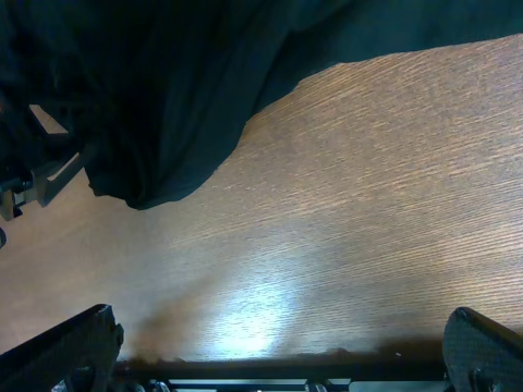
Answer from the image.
Operator: Compute the left/right, up/down and forward/back components of the move to the black garment @ (189,61), in the hand frame. Answer in a sentence.
Robot: Head 0.078m left, 0.050m up and 0.240m forward.
